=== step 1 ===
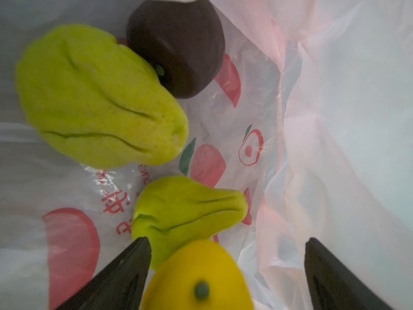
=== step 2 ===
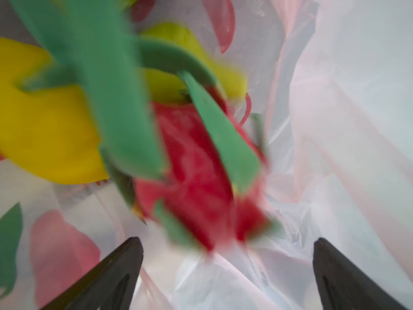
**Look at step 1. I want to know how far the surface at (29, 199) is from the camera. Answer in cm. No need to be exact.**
I'd estimate 12 cm.

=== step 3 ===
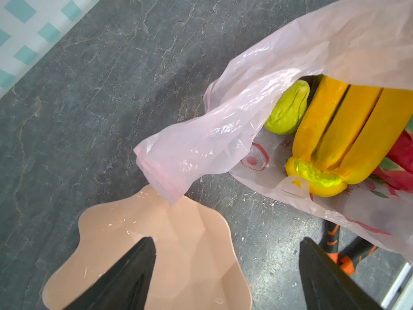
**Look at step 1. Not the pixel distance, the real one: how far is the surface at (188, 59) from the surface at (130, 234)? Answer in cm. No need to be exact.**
It comes to 14 cm.

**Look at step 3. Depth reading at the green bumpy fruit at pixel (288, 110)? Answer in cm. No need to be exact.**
Roughly 23 cm.

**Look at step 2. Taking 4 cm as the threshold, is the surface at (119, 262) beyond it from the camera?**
Yep.

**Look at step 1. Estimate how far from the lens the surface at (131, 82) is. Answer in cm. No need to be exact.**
It's about 8 cm away.

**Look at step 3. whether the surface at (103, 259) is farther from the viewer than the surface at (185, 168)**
Yep.

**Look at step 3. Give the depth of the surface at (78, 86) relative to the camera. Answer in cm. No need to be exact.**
About 35 cm.

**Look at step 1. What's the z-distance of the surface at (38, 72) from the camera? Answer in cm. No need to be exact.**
That's 8 cm.

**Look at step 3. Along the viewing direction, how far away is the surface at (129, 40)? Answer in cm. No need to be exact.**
Depth: 35 cm.

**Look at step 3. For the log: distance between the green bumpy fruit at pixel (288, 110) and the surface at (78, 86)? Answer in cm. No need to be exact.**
approx 37 cm

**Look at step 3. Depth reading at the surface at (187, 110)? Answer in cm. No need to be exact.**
Around 32 cm.

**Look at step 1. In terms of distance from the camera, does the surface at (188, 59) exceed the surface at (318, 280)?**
Yep.

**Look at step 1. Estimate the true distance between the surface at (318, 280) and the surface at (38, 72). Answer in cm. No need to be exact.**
Somewhere around 15 cm.

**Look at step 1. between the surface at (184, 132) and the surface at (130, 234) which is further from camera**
I'd go with the surface at (130, 234).

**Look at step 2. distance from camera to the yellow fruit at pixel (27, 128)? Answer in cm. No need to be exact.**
About 9 cm from the camera.

